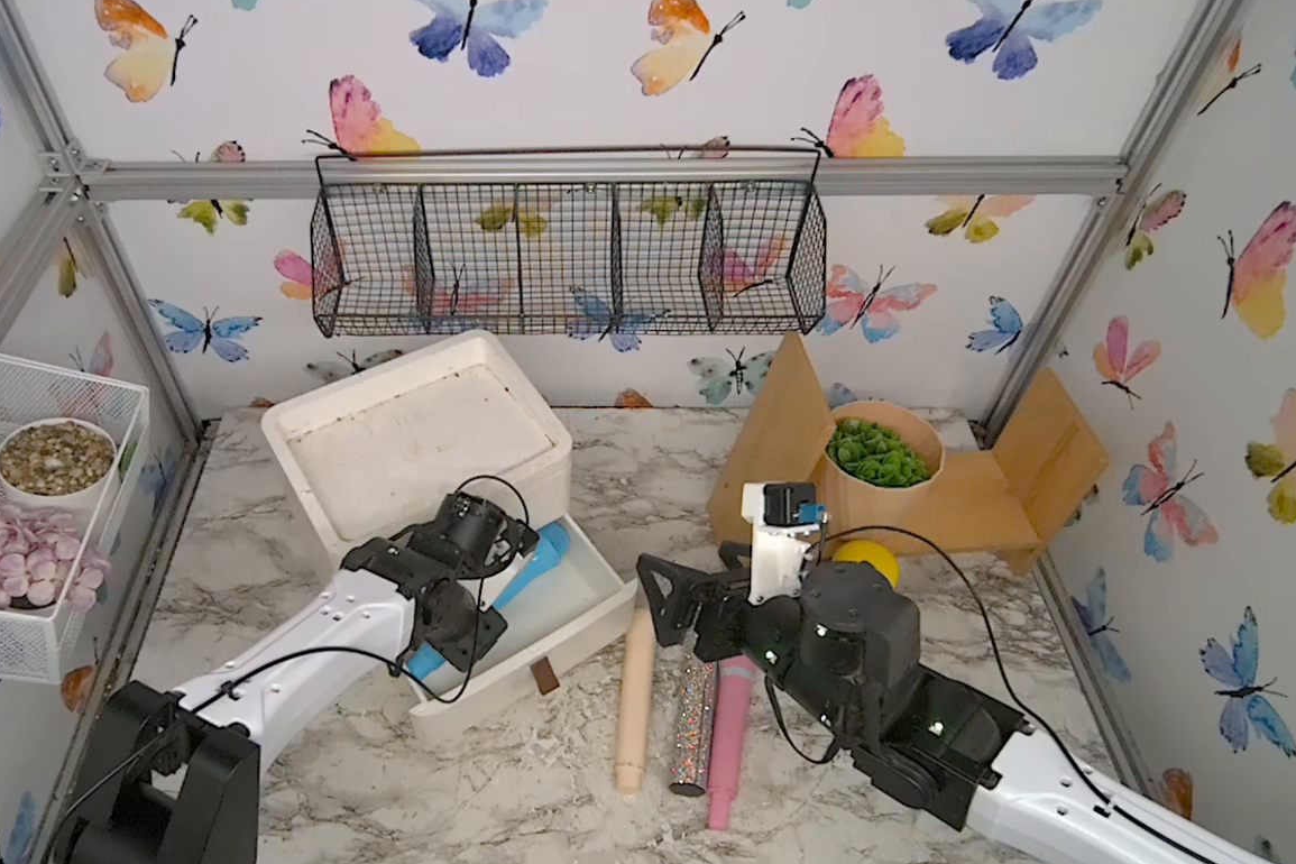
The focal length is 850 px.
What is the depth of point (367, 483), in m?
0.854
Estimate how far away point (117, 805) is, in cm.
46.0
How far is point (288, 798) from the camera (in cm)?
89.2
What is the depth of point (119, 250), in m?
1.028
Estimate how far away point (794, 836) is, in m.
0.866
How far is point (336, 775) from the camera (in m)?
0.909
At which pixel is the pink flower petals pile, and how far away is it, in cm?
(12, 557), 63.7 cm
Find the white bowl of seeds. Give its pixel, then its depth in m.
(45, 460), 0.735 m
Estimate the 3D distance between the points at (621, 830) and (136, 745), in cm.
54.7
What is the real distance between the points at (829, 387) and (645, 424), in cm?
27.3
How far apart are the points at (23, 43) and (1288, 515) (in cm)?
128.3
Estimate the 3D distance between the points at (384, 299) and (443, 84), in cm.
24.4
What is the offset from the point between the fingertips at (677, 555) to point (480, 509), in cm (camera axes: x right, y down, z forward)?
-16.8, -4.0, -1.2
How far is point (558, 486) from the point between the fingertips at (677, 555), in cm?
19.1
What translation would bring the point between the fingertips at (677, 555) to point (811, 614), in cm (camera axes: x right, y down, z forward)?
5.6, 2.6, -19.5
